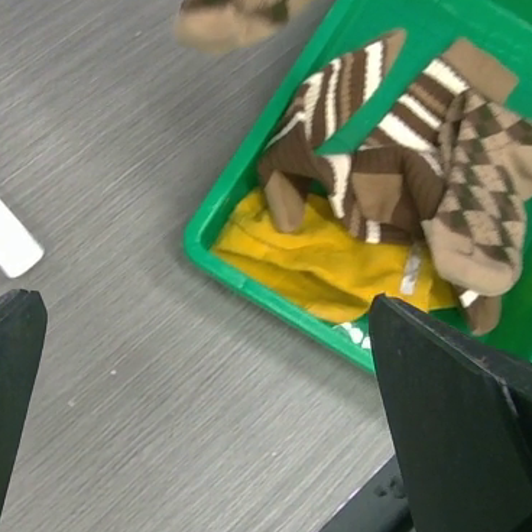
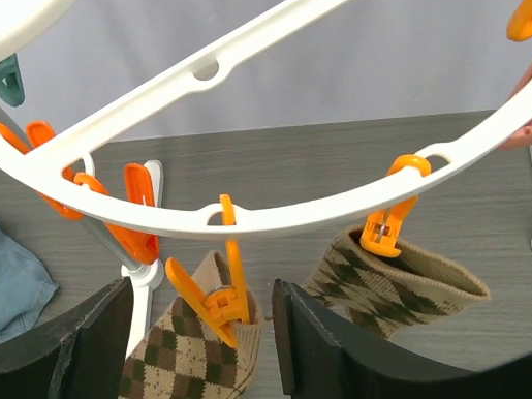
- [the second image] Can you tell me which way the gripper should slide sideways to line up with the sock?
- left
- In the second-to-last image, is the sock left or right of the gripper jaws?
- right
